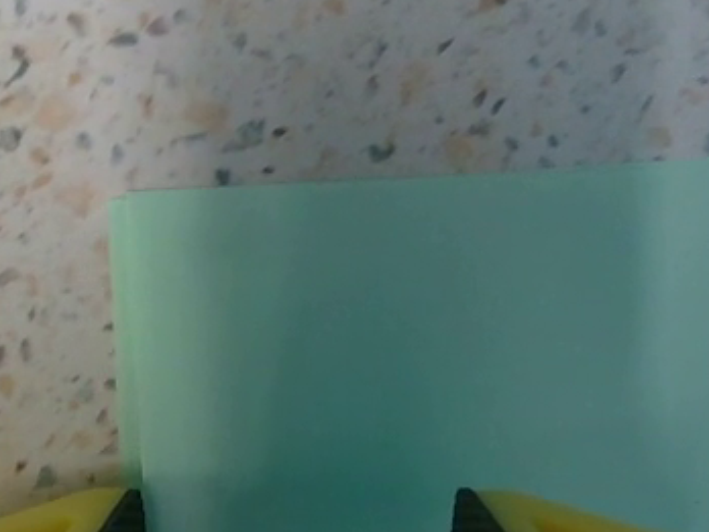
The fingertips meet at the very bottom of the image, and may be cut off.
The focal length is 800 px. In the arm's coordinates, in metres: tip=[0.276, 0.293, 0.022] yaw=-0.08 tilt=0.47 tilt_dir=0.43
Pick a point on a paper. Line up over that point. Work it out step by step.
Paper: pixel (679, 349)
Where the gripper would land: (263, 482)
Gap right in the image ≈ 0.073 m
Gap up in the image ≈ 0.005 m
Image right, in the arm's axes = (cos(yaw), sin(yaw)) = (cos(-0.08), sin(-0.08)) = (0.997, -0.080)
Image up, in the arm's axes = (-sin(yaw), cos(yaw)) = (0.080, 0.997)
Move = gap right × image right + gap up × image up = 0.073 × (0.997, -0.080) + 0.005 × (0.080, 0.997) = (0.073, -0.001) m
Goal = tip + move = (0.276, 0.293) + (0.073, -0.001) = (0.349, 0.292) m
Length of the move = √(0.073² + (-0.001)²) = 0.073 m
Lined up before moving (within 0.02 m)? 0.073 ≥ 0.02, so no
